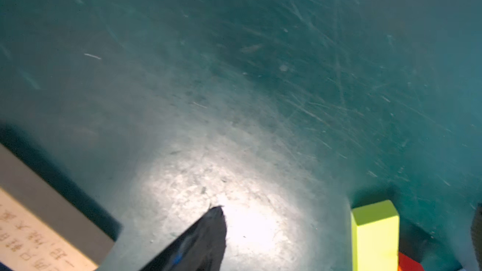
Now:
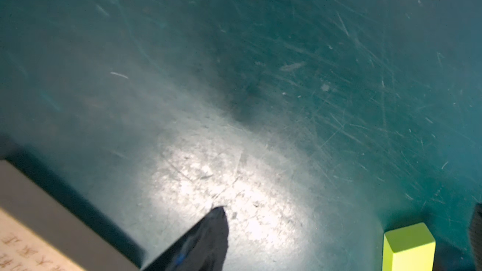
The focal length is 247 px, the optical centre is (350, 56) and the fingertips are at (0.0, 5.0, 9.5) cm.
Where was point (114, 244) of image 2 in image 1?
[90, 217]
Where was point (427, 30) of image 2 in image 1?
[376, 14]
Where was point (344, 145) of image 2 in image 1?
[305, 123]
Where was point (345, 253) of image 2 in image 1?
[315, 230]
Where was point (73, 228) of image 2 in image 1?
[50, 199]
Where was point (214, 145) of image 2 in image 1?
[182, 122]
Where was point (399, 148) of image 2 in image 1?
[358, 126]
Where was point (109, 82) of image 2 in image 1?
[83, 63]
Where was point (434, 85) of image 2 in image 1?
[387, 65]
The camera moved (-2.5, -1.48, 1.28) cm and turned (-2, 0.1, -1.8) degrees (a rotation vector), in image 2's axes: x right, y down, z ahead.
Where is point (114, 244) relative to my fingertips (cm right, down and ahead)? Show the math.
Match in image 1: (90, 217)
Lens distortion: small
Corrected for the turn = (90, 217) rotated by (2, -0.1, 1.8) degrees = (90, 197)
Parallax in y = 197 - 244 = -47 px
Pixels from centre = 197 - 56 = 141 px
Depth = (focal length * move down - pixels from centre * move ahead) / parallax = (247 * (-1.48) - 141 * 1.28) / (-47) = (-365.56 - 180.48) / (-47) = -546.04 / (-47) = 11.6 cm
Right of the camera ≈ -11.2 cm
Down from the camera ≈ 8.3 cm
Offset = (right, down, depth) - fingertips = (-11.2, 8.3, 11.6) - (0.0, 5.0, 9.5) = (-11.2, 3.3, 2.1) cm
Between the fingers? no
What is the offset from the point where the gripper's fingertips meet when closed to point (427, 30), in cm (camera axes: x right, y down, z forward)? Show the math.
Match in image 1: (376, 14)
Lens distortion: small
Corrected for the turn = (376, 14) rotated by (2, -0.1, 1.8) degrees = (377, 6)
Parallax in x = 377 - 427 = -50 px
Pixels from centre = 377 - 350 = 27 px
Depth = (focal length * move right - pixels from centre * move ahead) / parallax = (247 * (-2.5) - 27 * 1.28) / (-50) = (-617.5 - 34.56) / (-50) = -652.06 / (-50) = 13.0 cm
Right of the camera = (x - centre x) * depth / focal length = (427 - 350) * 13.0 / 247 = 4.1 cm
Down from the camera = (y - centre y) * depth / focal length = (30 - 56) * 13.0 / 247 = -1.4 cm
Offset = (right, down, depth) - fingertips = (4.1, -1.4, 13.0) - (0.0, 5.0, 9.5) = (4.1, -6.4, 3.5) cm
Between the fingers? no
